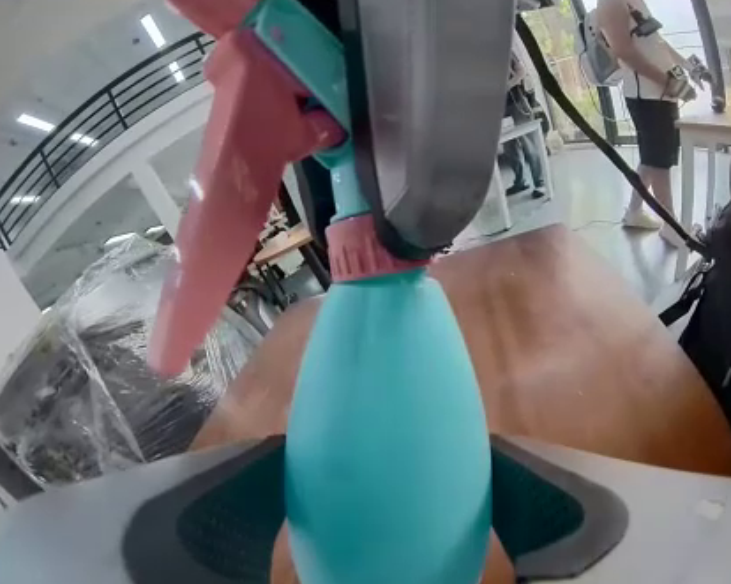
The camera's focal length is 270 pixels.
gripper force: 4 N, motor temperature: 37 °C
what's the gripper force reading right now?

the gripper force is 4 N.

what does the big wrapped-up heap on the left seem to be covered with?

it seems to be covered in clear plastic wrap.

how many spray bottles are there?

just one

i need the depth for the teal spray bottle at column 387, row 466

2.2 in

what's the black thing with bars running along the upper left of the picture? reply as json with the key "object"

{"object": "railing"}

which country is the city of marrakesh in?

marrakesh is in morocco.

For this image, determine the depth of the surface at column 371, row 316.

2.5 in

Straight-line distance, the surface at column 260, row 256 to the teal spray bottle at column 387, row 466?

65.2 in

